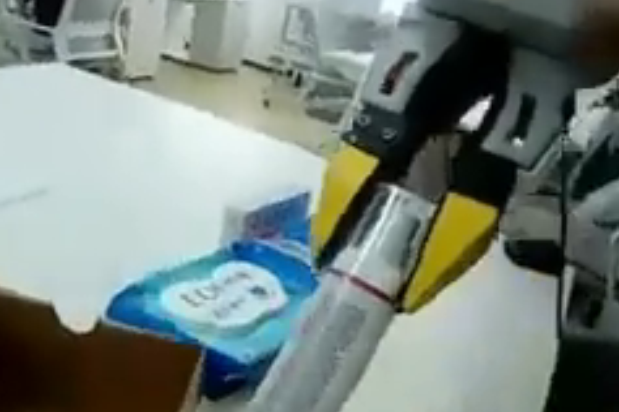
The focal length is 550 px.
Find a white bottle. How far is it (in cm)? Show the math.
Location: (327, 353)
Edge pixels: (302, 321), (370, 360)
Size in the image = sqrt((370 - 302)^2 + (360 - 321)^2) = 78 px
Physical size: about 2.8 cm
Distance = focal length * physical size / size in the image = 550 * 2.8 / 78 = 19.7 cm
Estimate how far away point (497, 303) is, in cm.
57.1
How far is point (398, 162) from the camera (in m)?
0.216
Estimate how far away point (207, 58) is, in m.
4.462
